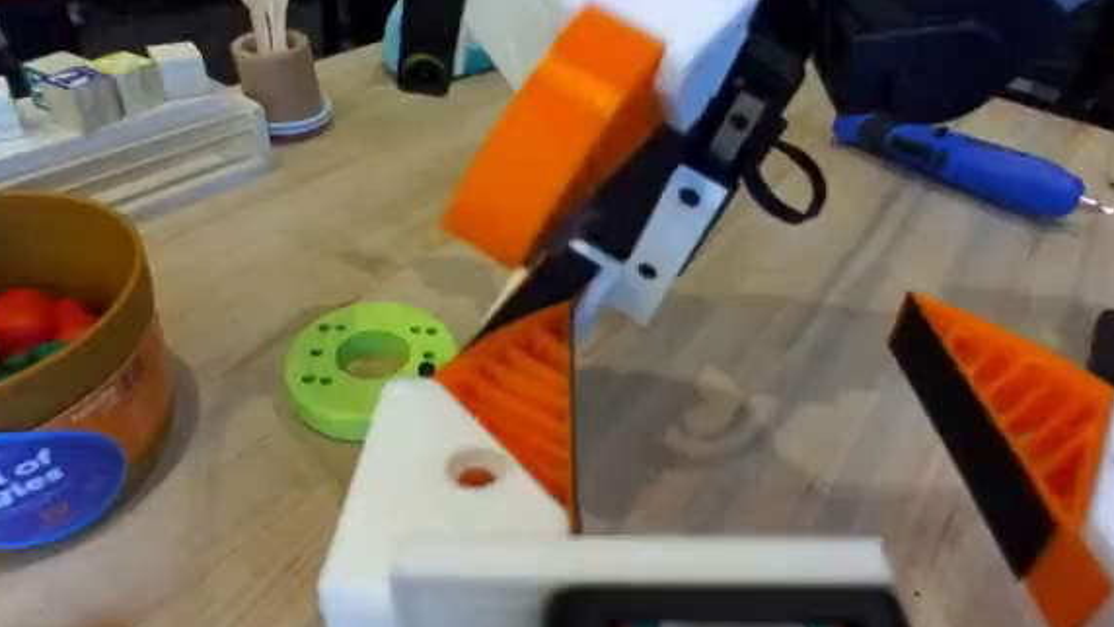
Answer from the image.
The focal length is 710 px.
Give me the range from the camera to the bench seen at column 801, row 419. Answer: 38.8 cm
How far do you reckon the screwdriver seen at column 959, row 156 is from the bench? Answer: 34.6 cm
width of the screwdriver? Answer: 4.4 cm
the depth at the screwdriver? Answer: 59.9 cm
